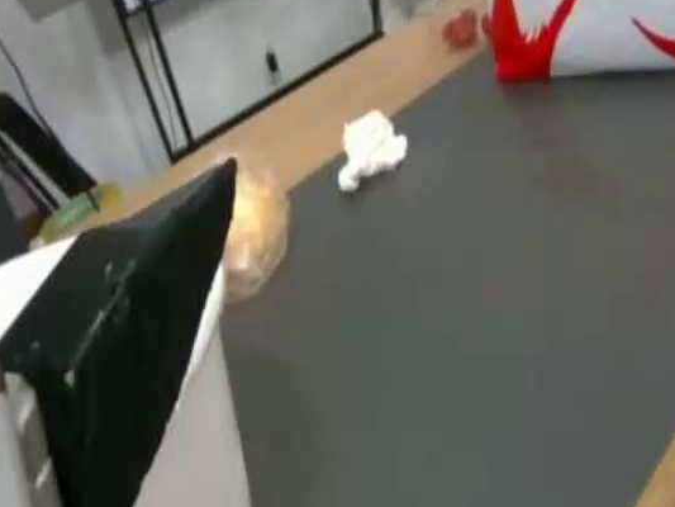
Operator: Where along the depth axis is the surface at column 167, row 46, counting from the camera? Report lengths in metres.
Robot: 2.981 metres.
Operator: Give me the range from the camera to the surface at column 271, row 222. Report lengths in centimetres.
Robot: 46.8 centimetres.
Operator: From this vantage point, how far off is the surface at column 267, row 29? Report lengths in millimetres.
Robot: 3227 millimetres.
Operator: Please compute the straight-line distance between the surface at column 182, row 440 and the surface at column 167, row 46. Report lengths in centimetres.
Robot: 297.1 centimetres.
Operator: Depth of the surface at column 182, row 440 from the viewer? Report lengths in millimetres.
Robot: 211 millimetres.
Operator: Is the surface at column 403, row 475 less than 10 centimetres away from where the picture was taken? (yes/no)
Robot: No.
